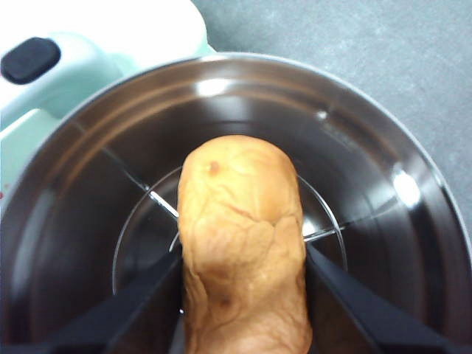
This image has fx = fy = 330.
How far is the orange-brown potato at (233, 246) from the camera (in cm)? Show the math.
Physical size ≈ 4.1 cm
Edges: (182, 249), (303, 242)
Size in pixels = √((303 − 182)² + (249 − 242)²) = 121 px
Distance from the camera = focal length × physical size / size in pixels = 330 × 4.1 / 121 = 11.2 cm
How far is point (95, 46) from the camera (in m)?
0.141
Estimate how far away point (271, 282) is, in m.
0.108
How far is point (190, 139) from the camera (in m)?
0.136
